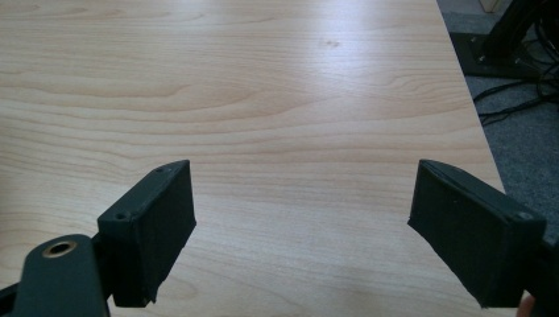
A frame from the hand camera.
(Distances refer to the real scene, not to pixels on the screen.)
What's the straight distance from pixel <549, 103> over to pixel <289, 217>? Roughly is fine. Approximately 56in.
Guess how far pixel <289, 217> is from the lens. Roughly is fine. Approximately 6in.
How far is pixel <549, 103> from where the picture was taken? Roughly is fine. Approximately 43in.
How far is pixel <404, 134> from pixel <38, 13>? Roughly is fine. Approximately 14in.
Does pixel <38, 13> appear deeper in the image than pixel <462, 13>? No.
